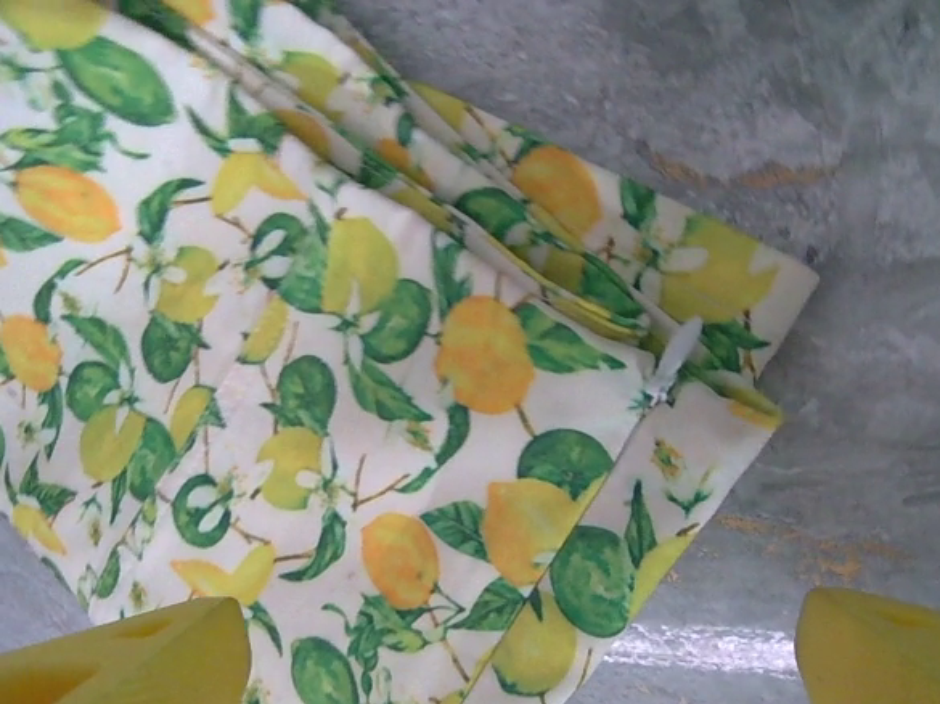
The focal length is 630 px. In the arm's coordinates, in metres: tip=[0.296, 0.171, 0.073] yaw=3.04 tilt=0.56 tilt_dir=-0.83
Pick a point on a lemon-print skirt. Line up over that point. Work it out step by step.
Lemon-print skirt: pixel (370, 368)
Going straight down, the gripper lands at: (589, 557)
Error right in the picture ≈ -0.051 m
Error up in the picture ≈ 0.036 m
Picture right, in the arm's axes = (cos(yaw), sin(yaw)) = (cos(3.04), sin(3.04)) = (-0.995, 0.101)
Picture up, in the arm's axes = (-sin(yaw), cos(yaw)) = (-0.101, -0.995)
Move = error right * picture right + error up * picture up = -0.051 * (-0.995, 0.101) + 0.036 * (-0.101, -0.995) = (0.047, -0.041) m
Target = tip + move = (0.296, 0.171) + (0.047, -0.041) = (0.343, 0.130) m
Length of the move = sqrt(0.047^2 + (-0.041)^2) = 0.062 m
Lined up already (within 0.02 m)? 0.062 >= 0.02, so no
